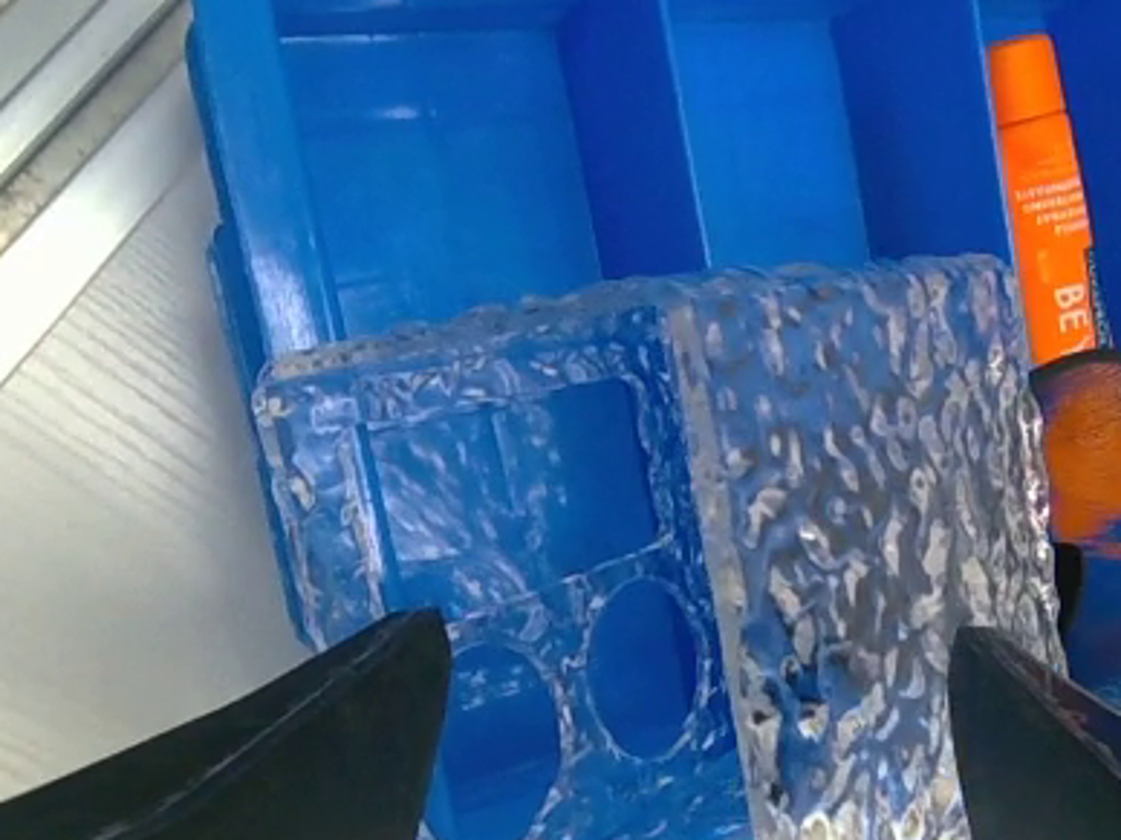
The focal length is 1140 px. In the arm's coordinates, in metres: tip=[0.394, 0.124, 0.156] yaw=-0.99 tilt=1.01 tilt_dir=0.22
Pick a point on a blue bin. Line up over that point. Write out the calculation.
Blue bin: pixel (515, 56)
Spot straight below the gripper: (692, 645)
Gap right in the picture ≈ 0.015 m, ignoring height (the point only appears left of the landing spot because of the viewpoint)
Gap up in the picture ≈ 0.131 m
Picture right, in the arm's axes = (cos(yaw), sin(yaw)) = (cos(-0.99), sin(-0.99)) = (0.549, -0.836)
Picture up, in the arm's axes = (-sin(yaw), cos(yaw)) = (0.836, 0.549)
Move = gap right × picture right + gap up × picture up = 0.015 × (0.549, -0.836) + 0.131 × (0.836, 0.549) = (0.118, 0.059) m
New position = tip + move = (0.394, 0.124) + (0.118, 0.059) = (0.512, 0.183) m
Distance to move = √(0.118² + 0.059²) = 0.132 m
Lined up already (within 0.02 m)? 0.132 ≥ 0.02, so no
